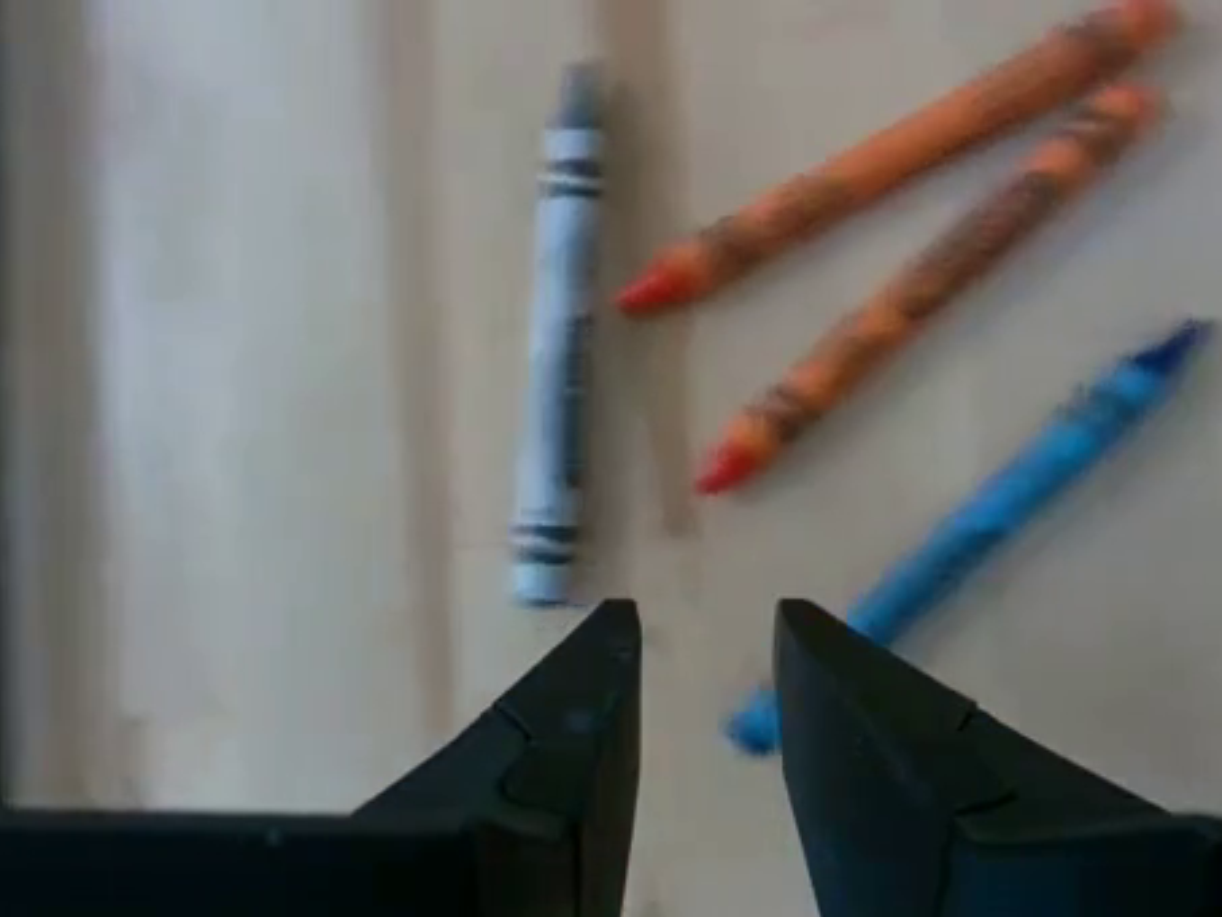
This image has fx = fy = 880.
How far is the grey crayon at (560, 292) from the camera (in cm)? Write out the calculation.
Physical size ≈ 9.2 cm
Edges: (540, 605), (576, 65)
Apparent size = sqrt((576 - 540)^2 + (605 - 65)^2) = 541 px
Depth = focal length * physical size / apparent size = 880 * 9.2 / 541 = 15.0 cm
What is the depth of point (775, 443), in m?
0.137
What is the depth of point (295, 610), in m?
0.161
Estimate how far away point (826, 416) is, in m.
0.141
